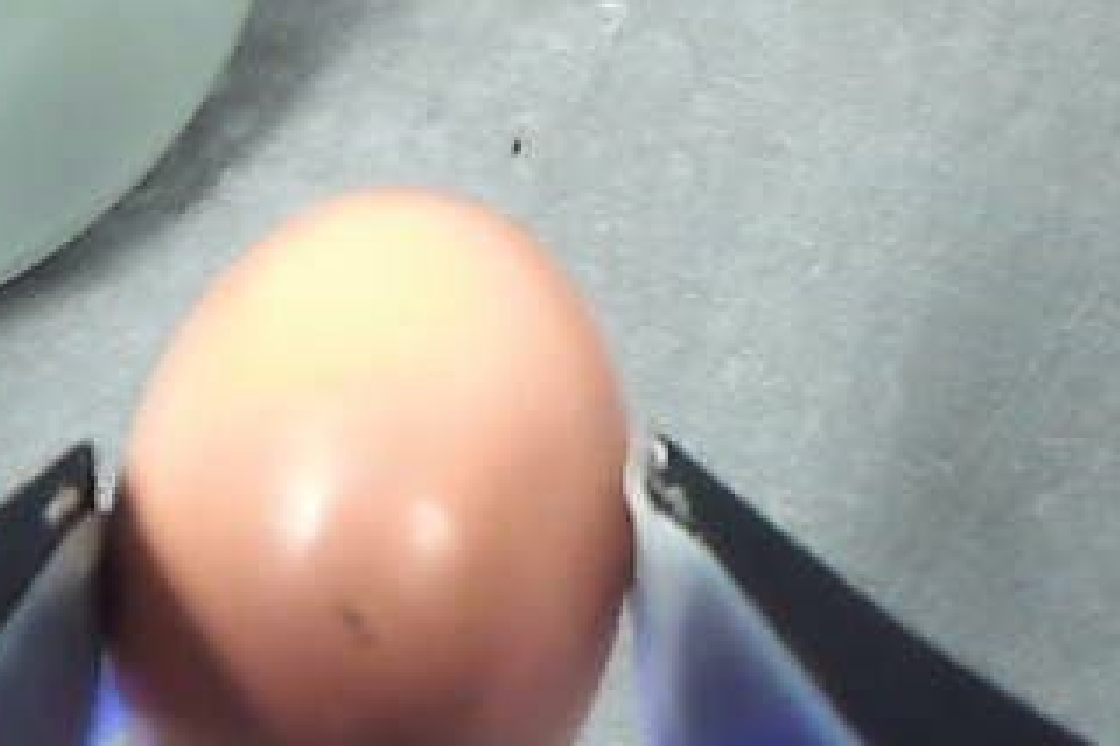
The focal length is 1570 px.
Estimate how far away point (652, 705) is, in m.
0.119
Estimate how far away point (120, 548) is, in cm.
12.2
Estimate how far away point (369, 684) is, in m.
0.108
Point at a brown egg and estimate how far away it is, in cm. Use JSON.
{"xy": [369, 544], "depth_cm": 10.9}
